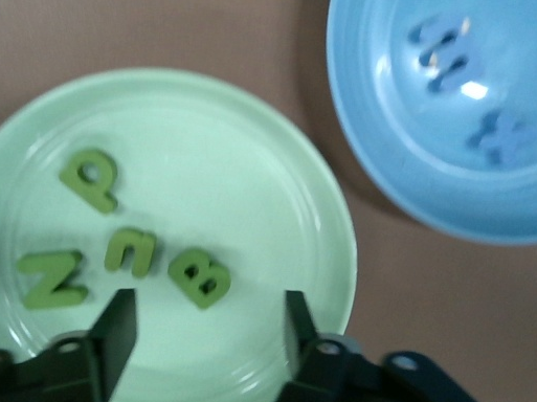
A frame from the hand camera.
What advance is still needed to bring the fingertips level with the plate at x=210, y=147? Reply in plain English.
Counting only the direction the gripper points, the plate at x=210, y=147 is ahead of the jaw tips by 1.9 inches.
Given the wrist camera frame, should the end effector be moved up or down to point directly at the plate at x=210, y=147? Reply in plain English.
To aim directly at the plate at x=210, y=147, the end effector must shift, in its own camera frame, up.
